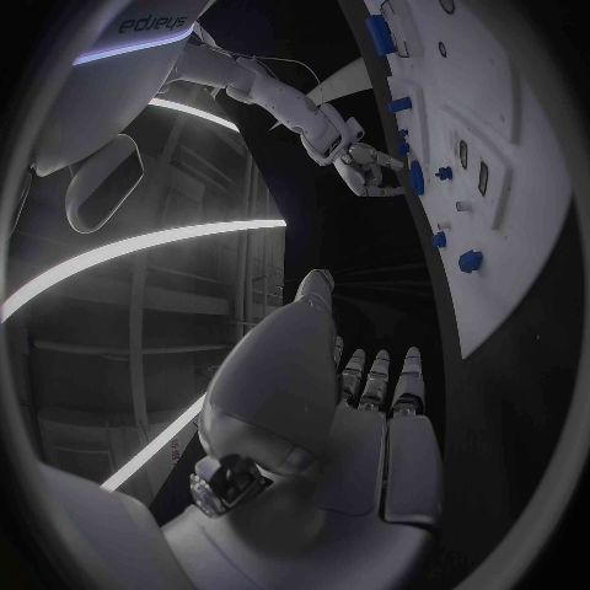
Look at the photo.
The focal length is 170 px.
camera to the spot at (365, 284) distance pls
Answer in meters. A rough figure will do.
The spot at (365, 284) sits about 1.04 m away.
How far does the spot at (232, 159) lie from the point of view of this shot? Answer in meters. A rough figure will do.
Approximately 2.42 m.
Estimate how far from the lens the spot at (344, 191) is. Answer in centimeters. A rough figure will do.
It's roughly 123 cm from the lens.
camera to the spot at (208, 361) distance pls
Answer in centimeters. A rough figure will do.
Depth: 213 cm.
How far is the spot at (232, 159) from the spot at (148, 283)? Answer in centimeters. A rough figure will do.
About 209 cm.
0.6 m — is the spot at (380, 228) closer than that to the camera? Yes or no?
no
